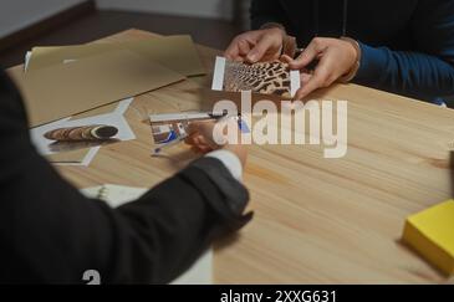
**Question:** From the camera, how far is the photograph of leopard print located at (x=255, y=77) (mm)? Digits only.
**Answer:** 1406

**Question:** From the camera, how far is the spot at (x=268, y=83) (mm)? Digits only.
**Answer:** 1392

**Question:** From the camera, how far is the spot at (x=101, y=183) (mm)? Digits only.
**Answer:** 1163

**Question:** From the camera, how far is the spot at (x=319, y=233) (mm)? Digits only.
**Answer:** 1079

**Question:** From the camera, how far is the spot at (x=317, y=195) (mm)? Digits only.
**Answer:** 1151

